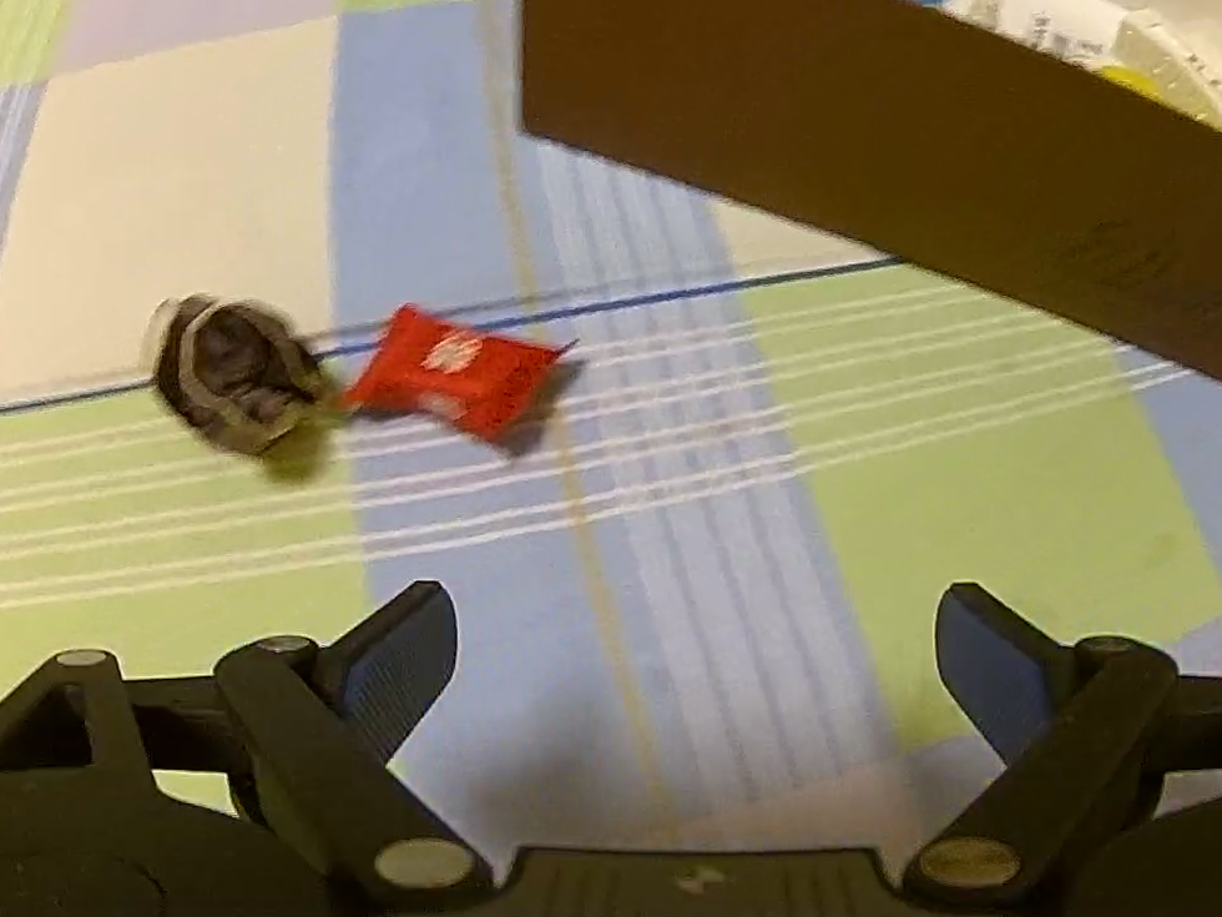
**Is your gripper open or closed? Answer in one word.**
Open

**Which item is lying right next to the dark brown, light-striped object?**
A small red packet with a pale mark is lying right next to it.

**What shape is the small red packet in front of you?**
It is roughly rectangular, with pointed corners.

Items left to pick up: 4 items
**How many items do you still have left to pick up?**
I still have 4 items left to pick up.

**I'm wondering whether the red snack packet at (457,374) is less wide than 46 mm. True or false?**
True.

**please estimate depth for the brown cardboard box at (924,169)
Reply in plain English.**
Roughly 315 mm from the viewpoint.

